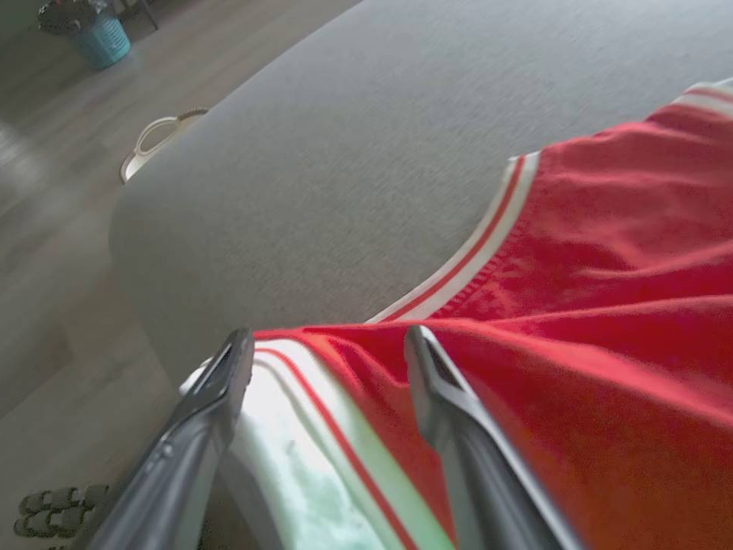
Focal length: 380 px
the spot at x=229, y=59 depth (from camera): 1164 millimetres
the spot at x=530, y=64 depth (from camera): 271 millimetres
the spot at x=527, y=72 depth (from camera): 266 millimetres
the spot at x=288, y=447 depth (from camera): 123 millimetres
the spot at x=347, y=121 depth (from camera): 271 millimetres
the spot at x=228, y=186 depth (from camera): 263 millimetres
